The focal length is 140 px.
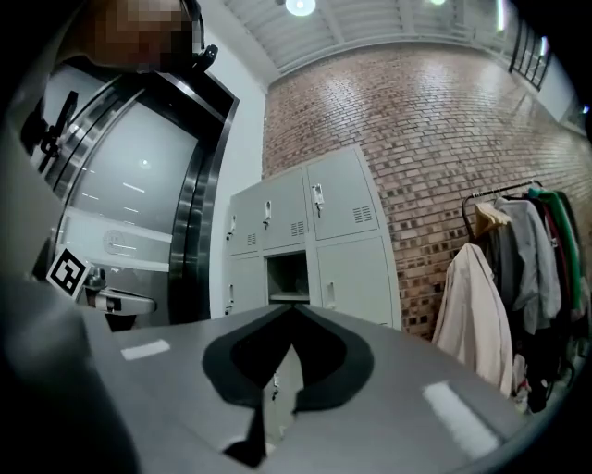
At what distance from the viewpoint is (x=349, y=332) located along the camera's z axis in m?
0.061

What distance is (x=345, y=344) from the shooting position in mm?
52

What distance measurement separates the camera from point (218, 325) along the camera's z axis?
63 millimetres

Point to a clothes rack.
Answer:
[510, 187]

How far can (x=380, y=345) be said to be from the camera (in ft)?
0.155

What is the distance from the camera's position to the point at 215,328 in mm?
59

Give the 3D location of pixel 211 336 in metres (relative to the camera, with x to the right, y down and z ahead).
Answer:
(-0.040, 0.049, 0.051)

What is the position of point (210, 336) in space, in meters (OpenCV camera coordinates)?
(-0.041, 0.049, 0.051)

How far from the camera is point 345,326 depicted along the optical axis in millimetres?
67

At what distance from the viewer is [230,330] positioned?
59 millimetres

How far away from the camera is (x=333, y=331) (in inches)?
2.46
